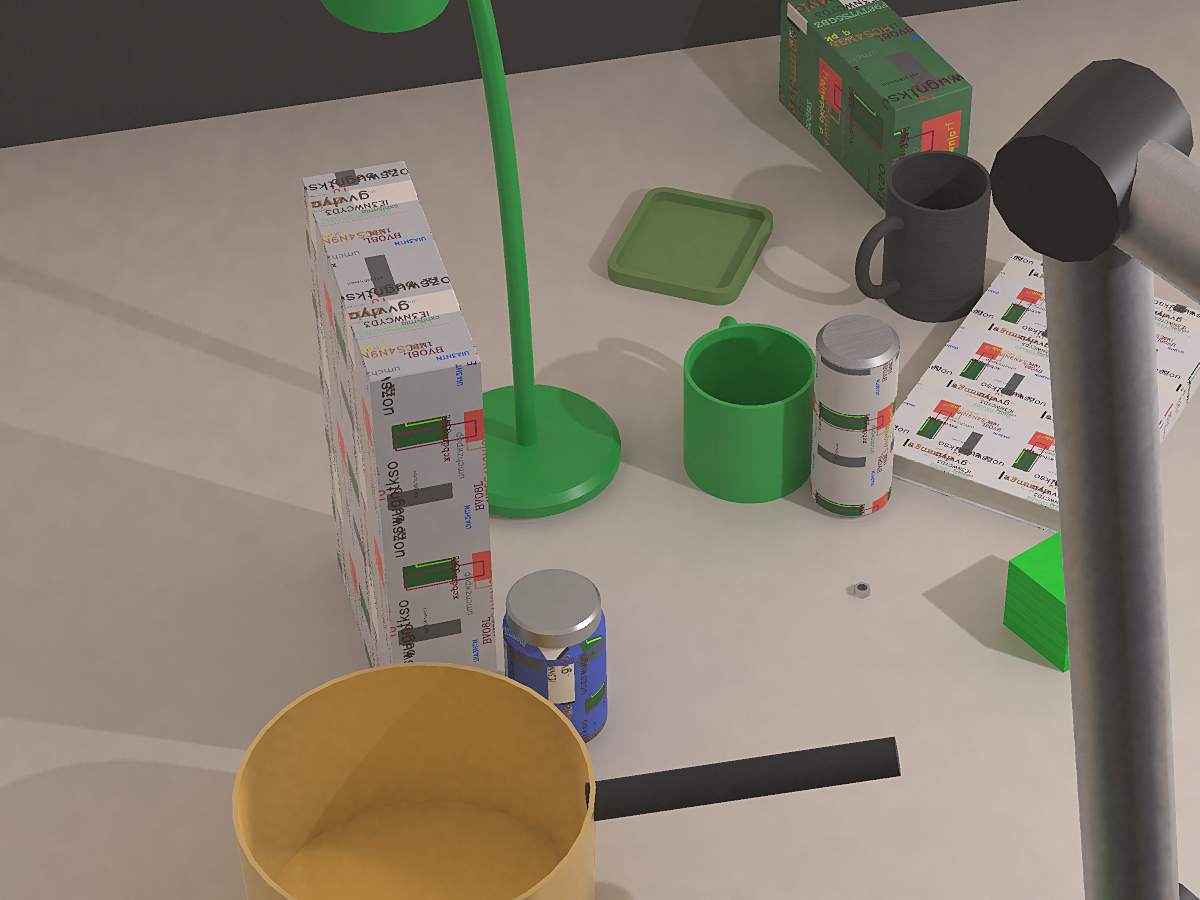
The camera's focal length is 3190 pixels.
[request] How wide is the mug @ (x=746, y=435) where the fingers would close on it? Give it in m. Digits only.
[reply] 0.08
[request] how long is the mug @ (x=746, y=435) actually, not in the image
Give it in m. Digits only.
[reply] 0.12
[request] Could you estimate how far the tray is from the camera? Give it in m. Digits only.
[reply] 2.30
[request] Could you estimate how far the mug @ (x=746, y=435) is from the camera? Give it in m. Digits only.
[reply] 2.05
